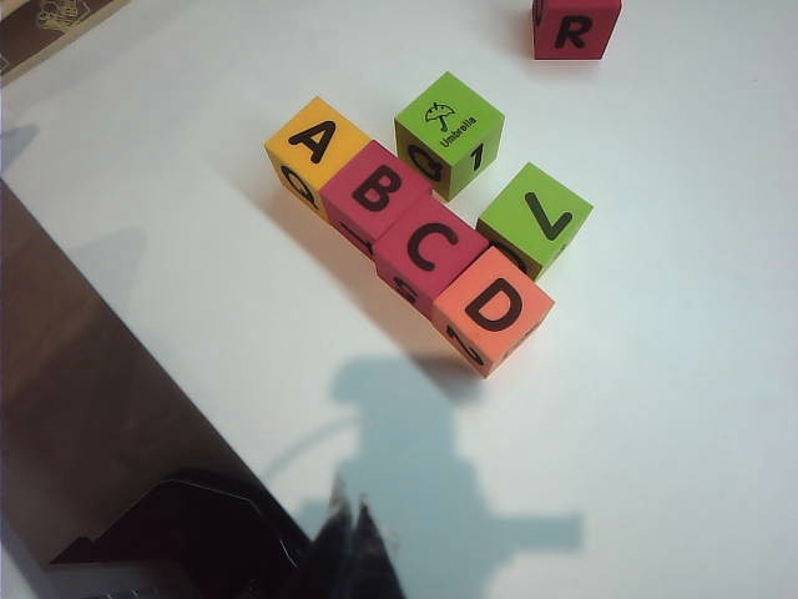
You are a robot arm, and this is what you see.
> How wide is the magenta block at (428, 246), for grasping purposes?
about 50 millimetres
> In three-dimensional space, how far apart are the magenta block at (428, 246) and the yellow-orange block at (319, 140)?
about 101 millimetres
> Please tell me the depth of the magenta block at (428, 246) as seen from the camera.
about 340 millimetres
> i need the depth for the yellow-orange block at (319, 140)
about 364 millimetres
> Give the depth of the lime-green cube at (450, 127) relative to the camera.
about 365 millimetres
